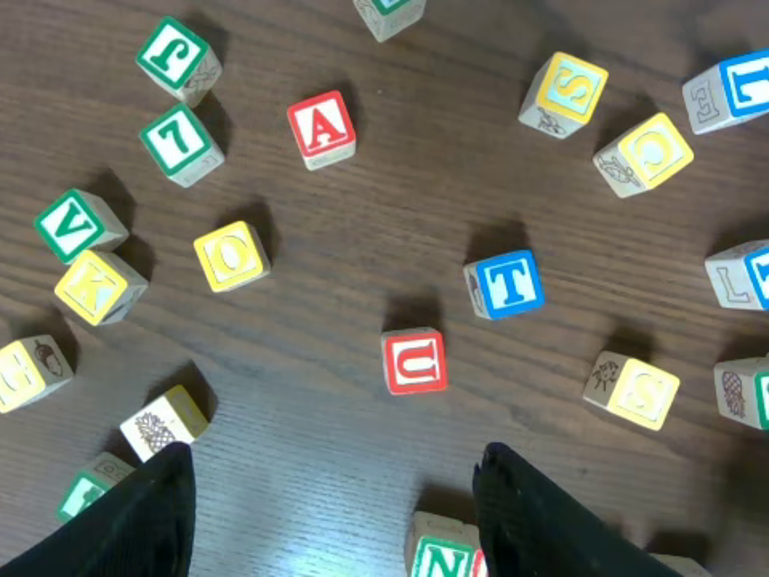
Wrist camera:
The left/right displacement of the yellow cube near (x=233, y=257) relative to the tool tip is 2.0 in to the left.
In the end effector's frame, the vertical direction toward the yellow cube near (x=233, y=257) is down.
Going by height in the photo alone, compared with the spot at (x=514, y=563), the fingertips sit higher.
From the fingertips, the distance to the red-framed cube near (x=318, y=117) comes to 8.4 in.
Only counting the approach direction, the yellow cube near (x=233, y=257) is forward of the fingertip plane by 7.2 in.
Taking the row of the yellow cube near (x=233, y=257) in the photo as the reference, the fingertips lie below it.
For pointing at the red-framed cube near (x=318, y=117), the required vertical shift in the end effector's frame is up.
